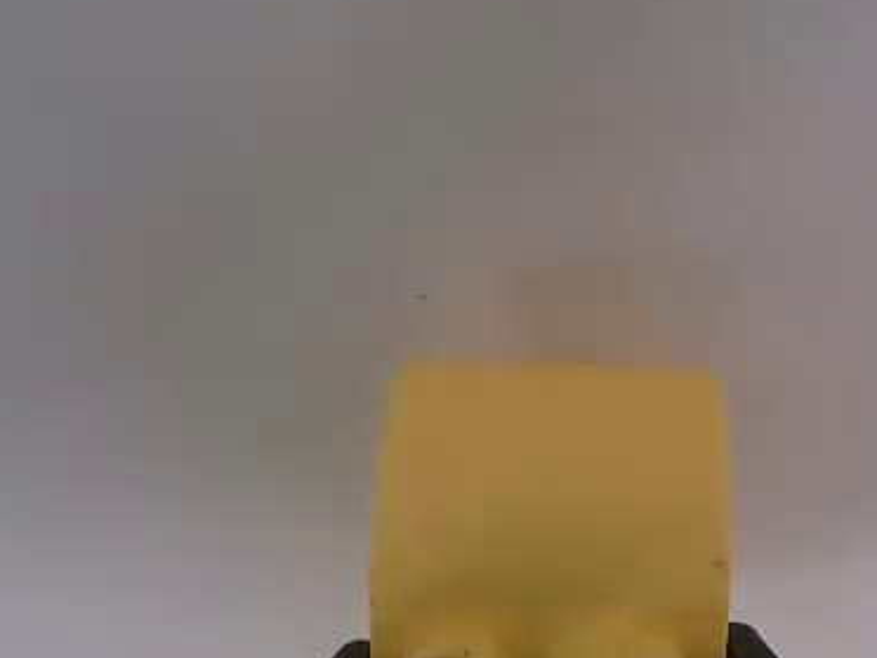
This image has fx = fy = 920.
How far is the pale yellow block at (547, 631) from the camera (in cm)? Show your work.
Real span: about 3.1 cm
Edge pixels: (371, 626), (725, 638)
Span in the image = sqrt((725 - 371)^2 + (638 - 626)^2) = 354 px
Distance from the camera = focal length * real span / span in the image = 920 * 3.1 / 354 = 8.1 cm
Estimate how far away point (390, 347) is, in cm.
10.8
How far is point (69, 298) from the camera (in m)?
0.10
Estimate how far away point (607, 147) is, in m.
0.10
